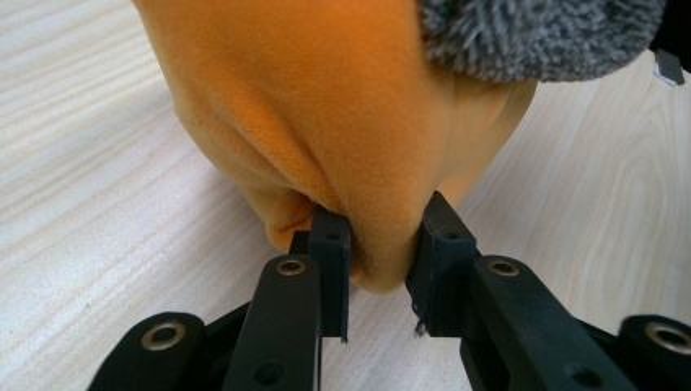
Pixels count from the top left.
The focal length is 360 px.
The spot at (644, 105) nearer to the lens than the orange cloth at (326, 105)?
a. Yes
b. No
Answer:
b
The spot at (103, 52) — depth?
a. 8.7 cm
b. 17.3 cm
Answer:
b
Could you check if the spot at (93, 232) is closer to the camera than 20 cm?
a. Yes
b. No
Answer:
a
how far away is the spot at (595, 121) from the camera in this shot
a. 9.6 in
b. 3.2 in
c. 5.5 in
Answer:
a
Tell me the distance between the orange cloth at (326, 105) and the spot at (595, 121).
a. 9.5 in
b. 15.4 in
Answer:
a
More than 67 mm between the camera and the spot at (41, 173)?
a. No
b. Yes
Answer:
b
